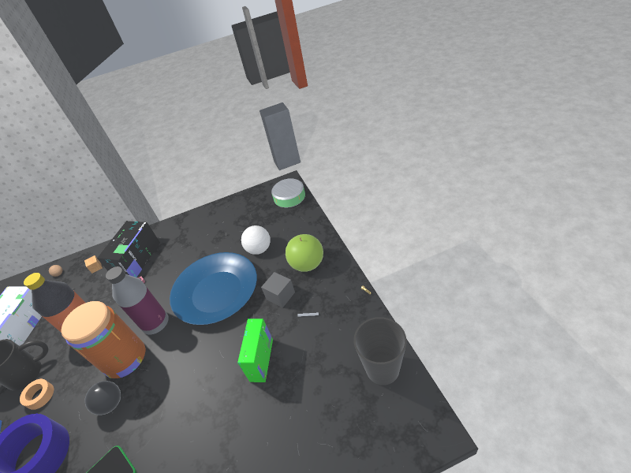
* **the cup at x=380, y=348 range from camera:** 0.699 m
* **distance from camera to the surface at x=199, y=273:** 0.910 m
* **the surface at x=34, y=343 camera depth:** 0.779 m
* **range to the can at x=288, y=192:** 1.022 m
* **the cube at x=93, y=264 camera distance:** 0.972 m
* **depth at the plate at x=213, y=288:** 0.879 m
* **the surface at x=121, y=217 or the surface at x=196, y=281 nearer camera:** the surface at x=196, y=281
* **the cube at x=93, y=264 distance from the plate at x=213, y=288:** 0.333 m
